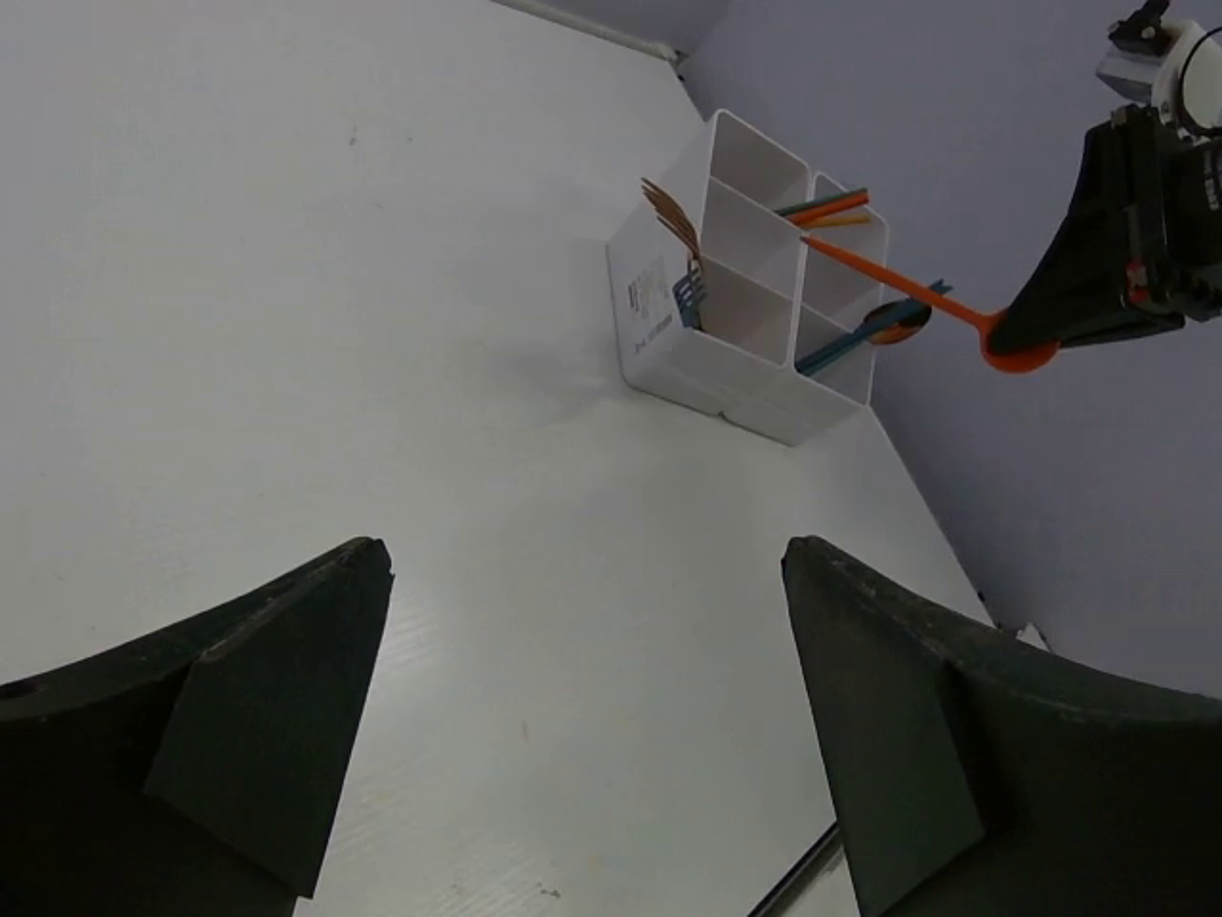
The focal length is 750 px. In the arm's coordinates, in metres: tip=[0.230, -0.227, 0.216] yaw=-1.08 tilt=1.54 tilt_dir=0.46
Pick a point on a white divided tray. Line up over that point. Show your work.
White divided tray: pixel (778, 300)
Where the gripper would land: (286, 773)
Error right in the picture ≈ 0.227 m
Error up in the picture ≈ 0.329 m
Picture right, in the arm's axes = (cos(yaw), sin(yaw)) = (cos(-1.08), sin(-1.08)) = (0.471, -0.882)
Picture up, in the arm's axes = (-sin(yaw), cos(yaw)) = (0.882, 0.471)
Move = error right * picture right + error up * picture up = 0.227 * (0.471, -0.882) + 0.329 * (0.882, 0.471) = (0.397, -0.045) m
New position = tip + move = (0.230, -0.227) + (0.397, -0.045) = (0.627, -0.272) m
Length of the move = sqrt(0.397^2 + (-0.045)^2) = 0.400 m
Lined up before the move (within 0.02 m)? 0.400 >= 0.02, so no
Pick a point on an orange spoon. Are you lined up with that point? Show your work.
Orange spoon: pixel (1033, 358)
Where the gripper would land: (286, 773)
Error right in the picture ≈ 0.287 m
Error up in the picture ≈ 0.214 m
Picture right, in the arm's axes = (cos(yaw), sin(yaw)) = (cos(-1.08), sin(-1.08)) = (0.471, -0.882)
Picture up, in the arm's axes = (-sin(yaw), cos(yaw)) = (0.882, 0.471)
Move = error right * picture right + error up * picture up = 0.287 * (0.471, -0.882) + 0.214 * (0.882, 0.471) = (0.324, -0.152) m
New position = tip + move = (0.230, -0.227) + (0.324, -0.152) = (0.554, -0.379) m
Length of the move = sqrt(0.324^2 + (-0.152)^2) = 0.358 m
Lined up (within 0.02 m)? 0.358 >= 0.02, so no
